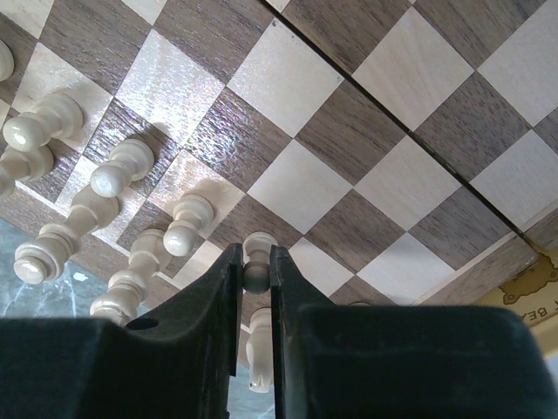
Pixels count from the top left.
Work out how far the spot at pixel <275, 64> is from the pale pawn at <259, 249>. approximately 7.4 cm
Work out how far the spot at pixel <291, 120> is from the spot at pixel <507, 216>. approximately 9.4 cm
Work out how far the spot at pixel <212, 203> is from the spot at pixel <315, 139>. approximately 5.0 cm
